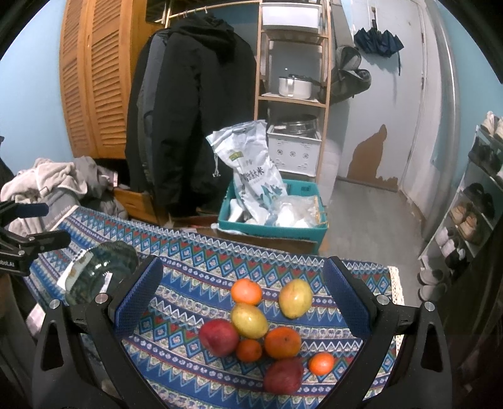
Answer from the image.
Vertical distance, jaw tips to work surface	11.2 inches.
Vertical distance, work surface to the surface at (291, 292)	2.1 inches.
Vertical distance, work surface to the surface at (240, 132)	7.2 inches.
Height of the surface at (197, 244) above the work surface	0.0 inches.
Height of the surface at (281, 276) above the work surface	0.0 inches.
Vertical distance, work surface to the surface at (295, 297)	2.0 inches.
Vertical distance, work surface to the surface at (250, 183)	1.8 inches.
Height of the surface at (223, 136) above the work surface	7.2 inches.
